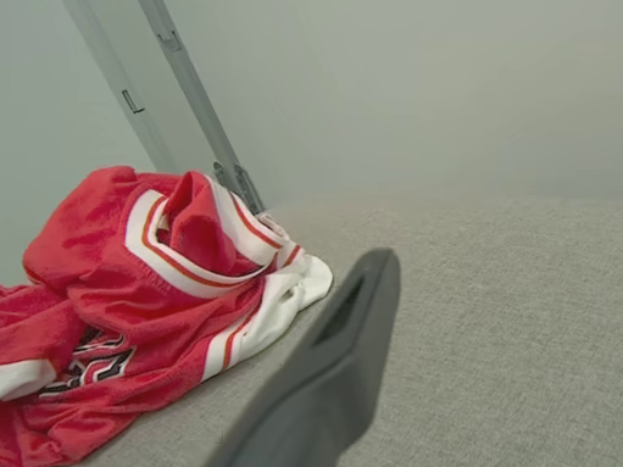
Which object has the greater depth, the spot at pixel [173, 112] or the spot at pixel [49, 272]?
The spot at pixel [173, 112]
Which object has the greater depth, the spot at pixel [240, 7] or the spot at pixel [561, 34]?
The spot at pixel [240, 7]
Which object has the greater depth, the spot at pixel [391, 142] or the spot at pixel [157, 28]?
The spot at pixel [157, 28]
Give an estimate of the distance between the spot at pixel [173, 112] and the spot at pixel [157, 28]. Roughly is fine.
21 centimeters
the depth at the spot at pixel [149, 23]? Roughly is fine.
123 centimeters
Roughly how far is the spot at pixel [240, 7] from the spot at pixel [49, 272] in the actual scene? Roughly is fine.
80 centimeters
